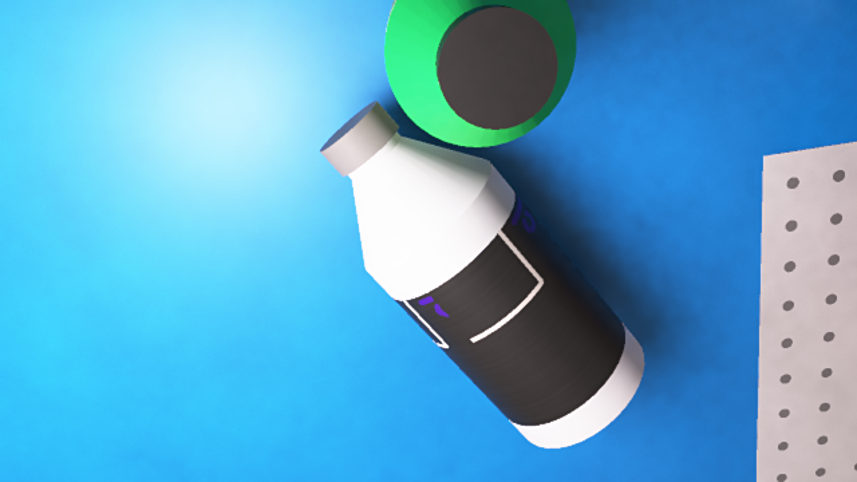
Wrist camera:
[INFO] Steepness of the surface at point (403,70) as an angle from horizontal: 58°
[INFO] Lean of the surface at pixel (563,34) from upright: 32°
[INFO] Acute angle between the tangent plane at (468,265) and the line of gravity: 81°
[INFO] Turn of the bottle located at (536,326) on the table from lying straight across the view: 50°
